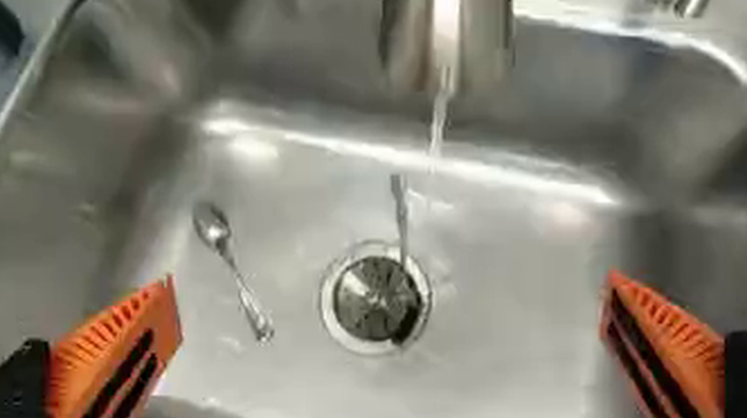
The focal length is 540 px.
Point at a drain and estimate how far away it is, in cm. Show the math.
Location: (376, 295)
Endpoints: (375, 243), (375, 353)
Span in the image = 353 - 243 = 110 px
Actual span ≈ 11.0 cm
Distance = focal length · actual span / span in the image = 540 · 11.0 / 110 = 54.0 cm
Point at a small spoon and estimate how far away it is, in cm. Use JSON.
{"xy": [212, 228], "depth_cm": 57.2}
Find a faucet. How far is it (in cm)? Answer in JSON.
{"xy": [446, 25], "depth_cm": 18.8}
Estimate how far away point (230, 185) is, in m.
0.59
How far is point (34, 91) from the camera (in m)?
0.39
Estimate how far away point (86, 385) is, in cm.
12.8
